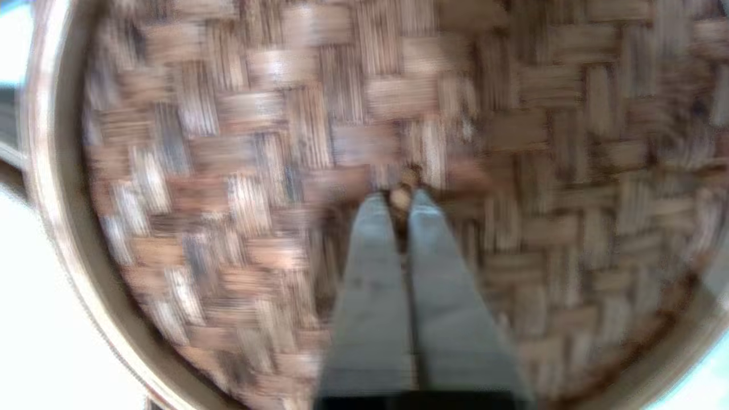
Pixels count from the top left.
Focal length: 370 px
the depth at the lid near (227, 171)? 13.4 cm
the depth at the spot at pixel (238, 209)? 13.8 cm
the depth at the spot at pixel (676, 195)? 13.4 cm
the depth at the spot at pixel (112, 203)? 14.2 cm
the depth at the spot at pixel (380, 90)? 12.3 cm
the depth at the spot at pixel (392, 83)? 12.3 cm
